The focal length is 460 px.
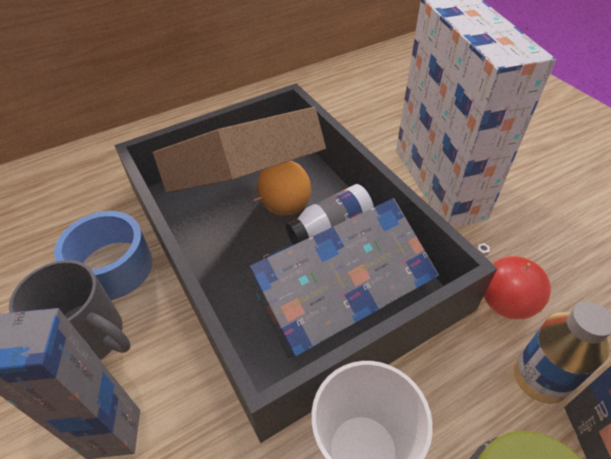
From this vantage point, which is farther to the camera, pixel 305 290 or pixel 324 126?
pixel 324 126

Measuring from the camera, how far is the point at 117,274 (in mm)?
484

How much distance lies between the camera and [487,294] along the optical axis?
467 mm

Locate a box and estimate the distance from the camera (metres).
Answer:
[340,276], 0.453 metres

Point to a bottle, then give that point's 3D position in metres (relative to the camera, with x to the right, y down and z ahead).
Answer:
(329, 213), at (0.026, -0.017, 0.501)

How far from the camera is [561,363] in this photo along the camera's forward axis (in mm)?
375

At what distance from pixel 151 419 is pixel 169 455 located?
0.04 m

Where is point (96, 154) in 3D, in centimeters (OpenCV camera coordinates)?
(-30.6, -10.9, 67.2)

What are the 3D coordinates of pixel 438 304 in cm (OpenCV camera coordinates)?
(12.0, 6.7, 41.2)

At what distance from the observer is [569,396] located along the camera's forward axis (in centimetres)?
42.9

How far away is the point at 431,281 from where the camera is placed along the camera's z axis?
1.680 feet

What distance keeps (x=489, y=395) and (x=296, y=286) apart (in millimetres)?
208

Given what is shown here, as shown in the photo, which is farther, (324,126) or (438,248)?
(324,126)

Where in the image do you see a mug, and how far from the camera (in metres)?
[69,296], 0.482 metres

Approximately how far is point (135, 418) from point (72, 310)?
15.3 centimetres

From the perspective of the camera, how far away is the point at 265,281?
43.5 centimetres

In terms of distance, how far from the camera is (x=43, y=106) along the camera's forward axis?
63.9 centimetres

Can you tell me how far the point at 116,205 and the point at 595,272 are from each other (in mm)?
588

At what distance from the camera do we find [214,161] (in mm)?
433

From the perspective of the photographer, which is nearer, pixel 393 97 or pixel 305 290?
pixel 305 290
